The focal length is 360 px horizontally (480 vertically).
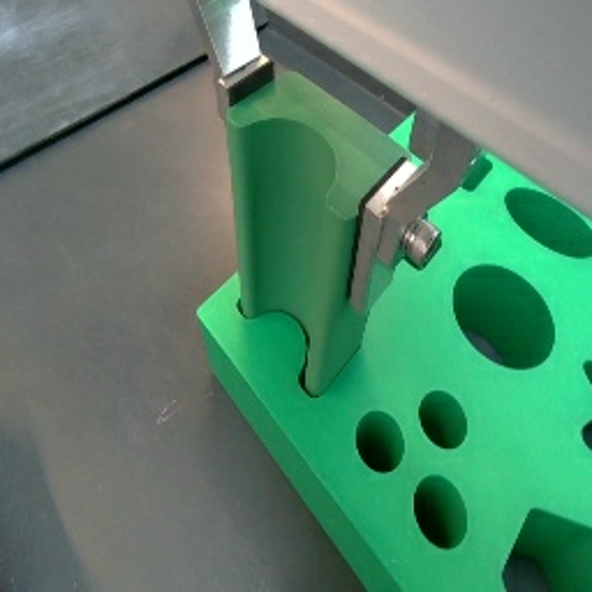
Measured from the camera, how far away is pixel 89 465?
0.685 feet

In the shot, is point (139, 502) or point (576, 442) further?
point (139, 502)

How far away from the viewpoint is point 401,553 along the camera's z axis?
0.465 feet

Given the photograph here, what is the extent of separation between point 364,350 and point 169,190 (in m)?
0.218

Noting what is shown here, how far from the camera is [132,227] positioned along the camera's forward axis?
29.9cm

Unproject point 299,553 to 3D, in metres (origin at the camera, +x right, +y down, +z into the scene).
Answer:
(0.005, 0.101, 0.187)

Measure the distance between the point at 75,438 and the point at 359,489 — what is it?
17.1 centimetres

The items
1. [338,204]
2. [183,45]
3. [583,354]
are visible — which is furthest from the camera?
[183,45]

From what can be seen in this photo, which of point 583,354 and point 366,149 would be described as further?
point 583,354

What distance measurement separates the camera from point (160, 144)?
0.353 meters

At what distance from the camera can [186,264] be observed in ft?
0.918

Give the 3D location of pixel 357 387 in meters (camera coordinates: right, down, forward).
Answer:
(0.033, 0.033, 0.175)

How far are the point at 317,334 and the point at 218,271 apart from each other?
0.479 feet

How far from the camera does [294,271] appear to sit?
0.176m

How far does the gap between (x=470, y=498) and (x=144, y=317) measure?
215mm

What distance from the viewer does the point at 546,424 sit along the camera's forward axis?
165 millimetres

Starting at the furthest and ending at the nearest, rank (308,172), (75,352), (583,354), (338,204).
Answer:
1. (75,352)
2. (583,354)
3. (308,172)
4. (338,204)

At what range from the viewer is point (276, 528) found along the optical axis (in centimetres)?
19.3

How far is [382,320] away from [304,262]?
2.14 inches

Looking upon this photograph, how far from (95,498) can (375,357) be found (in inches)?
6.50

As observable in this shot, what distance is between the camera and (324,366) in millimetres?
160

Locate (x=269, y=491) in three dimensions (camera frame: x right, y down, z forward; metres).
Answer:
(-0.011, 0.082, 0.201)

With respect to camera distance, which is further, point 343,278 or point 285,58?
point 285,58
